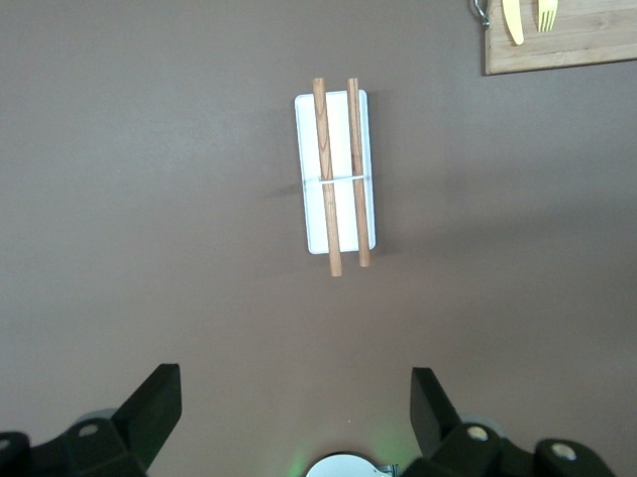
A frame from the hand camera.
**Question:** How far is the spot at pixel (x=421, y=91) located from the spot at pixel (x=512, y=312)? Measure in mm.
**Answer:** 391 mm

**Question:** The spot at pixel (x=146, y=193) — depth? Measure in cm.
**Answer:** 60.9 cm

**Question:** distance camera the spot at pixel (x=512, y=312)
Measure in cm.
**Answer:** 65.2 cm

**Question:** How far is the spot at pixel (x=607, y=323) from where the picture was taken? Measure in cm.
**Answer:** 65.7 cm

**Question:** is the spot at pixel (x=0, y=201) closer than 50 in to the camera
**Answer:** yep

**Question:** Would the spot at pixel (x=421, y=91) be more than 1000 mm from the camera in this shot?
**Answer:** nope

